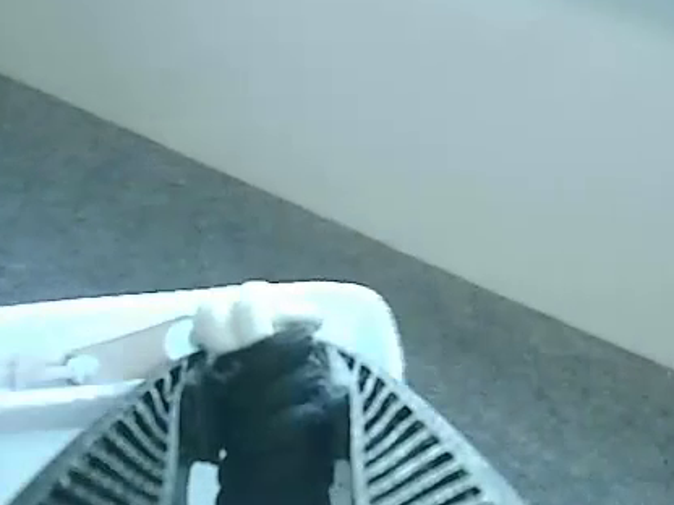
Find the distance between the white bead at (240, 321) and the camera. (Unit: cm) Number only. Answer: 12.7
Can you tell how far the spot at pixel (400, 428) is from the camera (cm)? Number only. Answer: 10.8
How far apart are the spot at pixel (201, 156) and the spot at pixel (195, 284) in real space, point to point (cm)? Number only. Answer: 13.5
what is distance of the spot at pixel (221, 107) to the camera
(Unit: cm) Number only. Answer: 52.5
